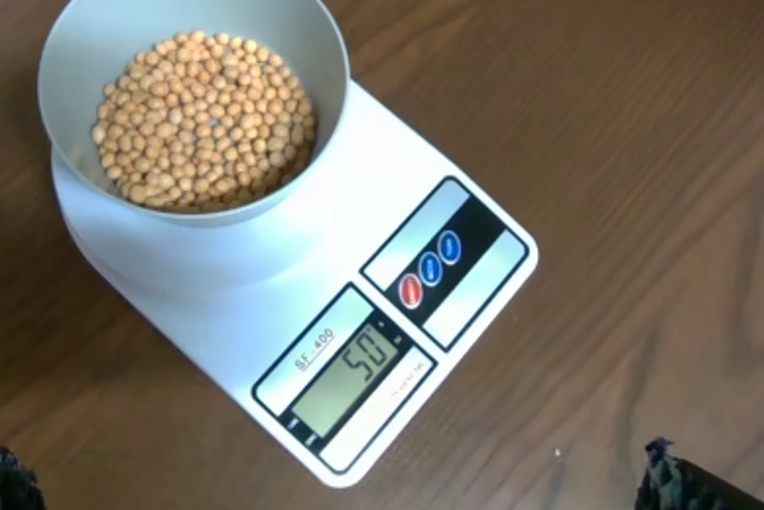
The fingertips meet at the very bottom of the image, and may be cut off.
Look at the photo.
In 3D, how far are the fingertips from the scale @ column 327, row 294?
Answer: 19.7 cm.
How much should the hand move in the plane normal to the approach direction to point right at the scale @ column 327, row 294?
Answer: 0.5 cm left and 6.7 cm down.
